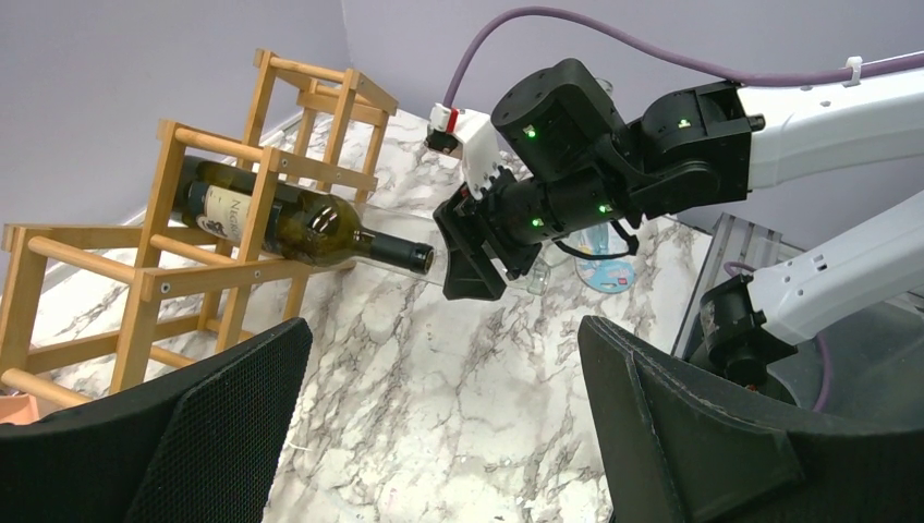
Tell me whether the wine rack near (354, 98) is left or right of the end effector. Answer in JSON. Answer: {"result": "left"}
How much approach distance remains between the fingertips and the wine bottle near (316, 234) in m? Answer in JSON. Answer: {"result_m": 0.232}
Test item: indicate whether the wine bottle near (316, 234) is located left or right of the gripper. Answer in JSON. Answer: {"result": "left"}
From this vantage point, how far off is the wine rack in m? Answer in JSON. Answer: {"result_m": 0.504}
